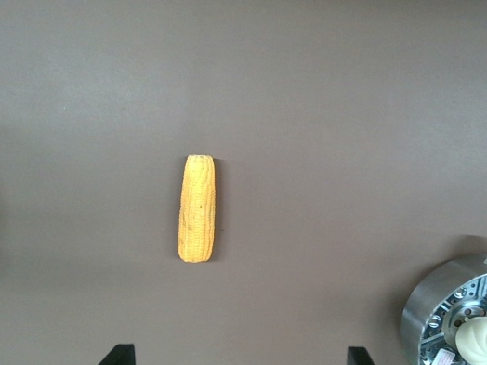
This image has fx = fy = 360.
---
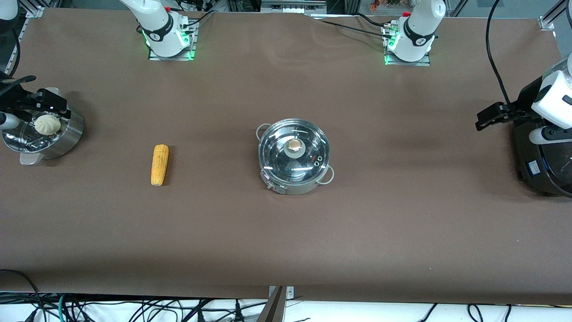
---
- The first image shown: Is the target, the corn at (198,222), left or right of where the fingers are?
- left
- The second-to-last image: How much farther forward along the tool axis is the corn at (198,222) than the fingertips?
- roughly 34.3 cm
